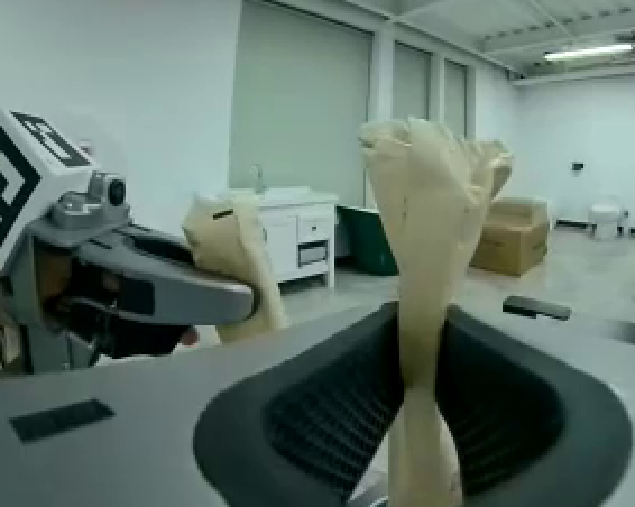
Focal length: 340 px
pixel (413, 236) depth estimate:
0.10 m
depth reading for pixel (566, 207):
4.56 m
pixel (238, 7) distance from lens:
2.67 m
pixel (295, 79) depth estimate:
3.25 m
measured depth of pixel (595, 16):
2.48 m
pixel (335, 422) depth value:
0.09 m
